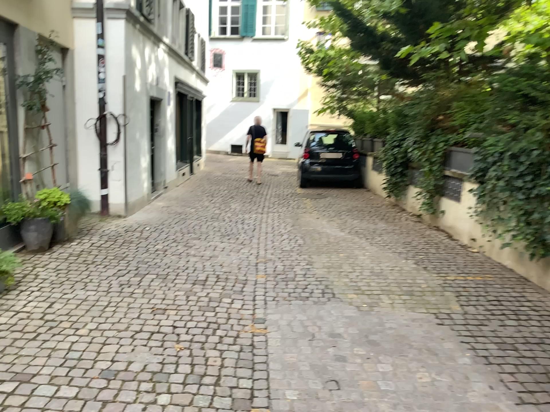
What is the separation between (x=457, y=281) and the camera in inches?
179

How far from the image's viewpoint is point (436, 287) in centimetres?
434

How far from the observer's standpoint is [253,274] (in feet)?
14.9

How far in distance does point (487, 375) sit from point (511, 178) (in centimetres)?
267

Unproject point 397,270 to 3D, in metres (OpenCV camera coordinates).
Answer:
(1.35, 0.68, 4.84)

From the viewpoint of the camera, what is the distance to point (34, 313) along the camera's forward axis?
327 centimetres

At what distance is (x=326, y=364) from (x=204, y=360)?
0.76 meters

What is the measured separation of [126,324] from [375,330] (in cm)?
181

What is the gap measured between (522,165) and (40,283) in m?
4.63

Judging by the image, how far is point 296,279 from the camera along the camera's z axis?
14.6 ft

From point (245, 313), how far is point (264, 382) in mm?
995

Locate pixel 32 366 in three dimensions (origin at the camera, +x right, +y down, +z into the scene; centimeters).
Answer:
(-134, 91, 256)

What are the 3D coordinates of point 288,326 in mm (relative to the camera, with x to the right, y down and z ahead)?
(129, 894, 3393)

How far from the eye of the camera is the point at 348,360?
289 centimetres

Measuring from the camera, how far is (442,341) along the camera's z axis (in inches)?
126

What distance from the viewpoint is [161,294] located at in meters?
3.88

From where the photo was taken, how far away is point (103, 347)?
9.48 feet
